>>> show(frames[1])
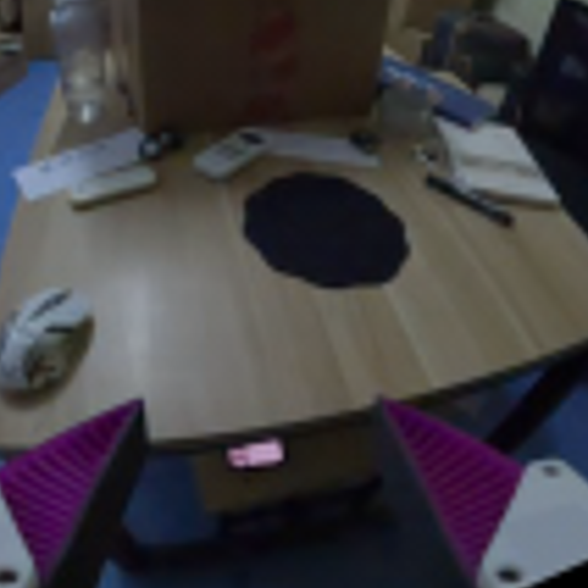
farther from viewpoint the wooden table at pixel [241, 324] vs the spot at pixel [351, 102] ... the spot at pixel [351, 102]
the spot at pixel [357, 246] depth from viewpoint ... 57.8cm
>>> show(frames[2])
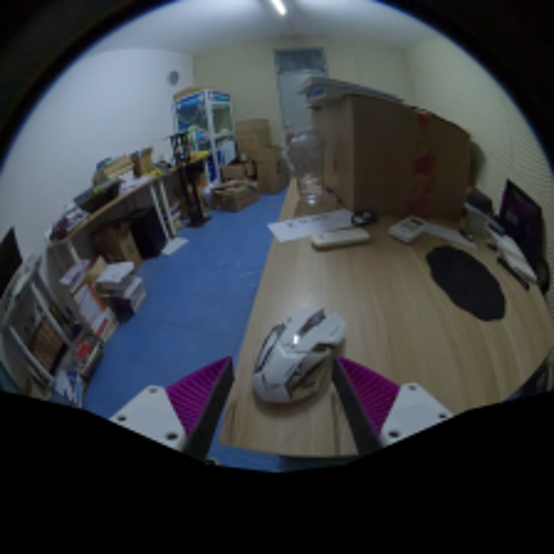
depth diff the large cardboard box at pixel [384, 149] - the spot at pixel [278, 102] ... -234.4cm
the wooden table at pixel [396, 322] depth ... 24.7cm
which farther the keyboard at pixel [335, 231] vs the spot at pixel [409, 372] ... the keyboard at pixel [335, 231]
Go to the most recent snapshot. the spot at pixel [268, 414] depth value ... 17.9cm
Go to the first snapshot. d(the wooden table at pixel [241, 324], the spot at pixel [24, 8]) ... 333.9cm
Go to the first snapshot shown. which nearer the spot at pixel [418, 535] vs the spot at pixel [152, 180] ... the spot at pixel [418, 535]
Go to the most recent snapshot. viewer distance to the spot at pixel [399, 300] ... 27.6cm
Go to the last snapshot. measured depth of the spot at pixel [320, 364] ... 19.4cm
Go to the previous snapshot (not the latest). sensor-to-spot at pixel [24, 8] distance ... 252.4cm
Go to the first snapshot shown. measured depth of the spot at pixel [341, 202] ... 63.4cm
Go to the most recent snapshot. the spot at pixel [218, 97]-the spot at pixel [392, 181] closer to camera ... the spot at pixel [392, 181]
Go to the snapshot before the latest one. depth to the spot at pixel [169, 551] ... 92.2cm
